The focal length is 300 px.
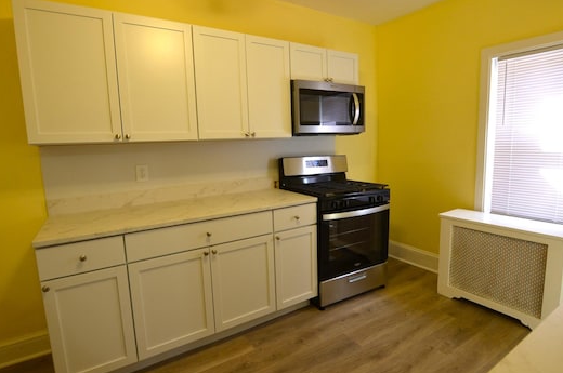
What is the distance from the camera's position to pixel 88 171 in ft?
6.76

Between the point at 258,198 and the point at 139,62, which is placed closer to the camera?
the point at 139,62

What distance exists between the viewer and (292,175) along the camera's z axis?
110 inches

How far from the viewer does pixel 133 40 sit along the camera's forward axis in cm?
184

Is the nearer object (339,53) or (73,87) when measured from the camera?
(73,87)

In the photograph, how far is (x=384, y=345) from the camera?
2059 millimetres

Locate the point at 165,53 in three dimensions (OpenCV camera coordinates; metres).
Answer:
(-0.75, -0.86, 1.93)

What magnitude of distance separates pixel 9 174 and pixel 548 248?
3.48 m

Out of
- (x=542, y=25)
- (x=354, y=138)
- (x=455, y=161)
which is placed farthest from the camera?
(x=354, y=138)

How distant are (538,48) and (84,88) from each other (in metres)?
3.11

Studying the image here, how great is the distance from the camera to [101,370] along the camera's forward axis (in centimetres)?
173

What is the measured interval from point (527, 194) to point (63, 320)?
327 cm

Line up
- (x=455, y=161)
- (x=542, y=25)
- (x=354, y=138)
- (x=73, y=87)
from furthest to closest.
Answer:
1. (x=354, y=138)
2. (x=455, y=161)
3. (x=542, y=25)
4. (x=73, y=87)

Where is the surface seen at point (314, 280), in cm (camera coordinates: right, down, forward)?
(26, 74, 243)

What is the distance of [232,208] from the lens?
6.80 ft

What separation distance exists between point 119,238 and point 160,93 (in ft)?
3.07

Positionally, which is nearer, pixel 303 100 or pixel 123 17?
pixel 123 17

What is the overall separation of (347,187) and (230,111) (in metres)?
1.17

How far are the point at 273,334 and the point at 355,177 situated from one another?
1886mm

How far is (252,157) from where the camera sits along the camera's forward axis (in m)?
2.67

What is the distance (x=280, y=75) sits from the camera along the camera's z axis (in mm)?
2390

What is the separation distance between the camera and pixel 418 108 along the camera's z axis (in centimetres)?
305

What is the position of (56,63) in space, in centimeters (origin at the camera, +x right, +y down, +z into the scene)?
(-125, -69, 167)
